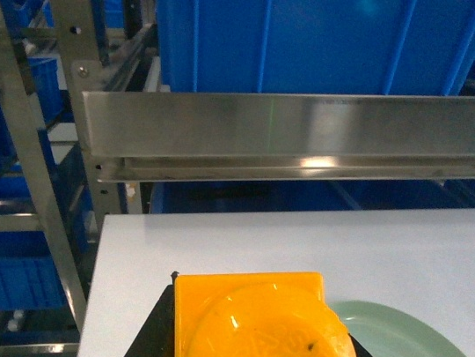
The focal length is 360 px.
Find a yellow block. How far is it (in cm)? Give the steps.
Position in the image: (264, 348)
Endpoints: (175, 347), (354, 347)
Span in the image = 354 - 175 = 179 px
Actual span ~ 3.2 cm
Distance = focal length * actual span / span in the image = 360 * 3.2 / 179 = 6.4 cm
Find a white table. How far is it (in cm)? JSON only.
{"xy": [281, 243], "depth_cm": 45.4}
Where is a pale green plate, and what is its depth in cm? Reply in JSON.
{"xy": [419, 352], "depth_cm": 33.2}
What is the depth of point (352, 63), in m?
0.34
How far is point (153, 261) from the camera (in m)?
0.43
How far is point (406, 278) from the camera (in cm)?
41.6
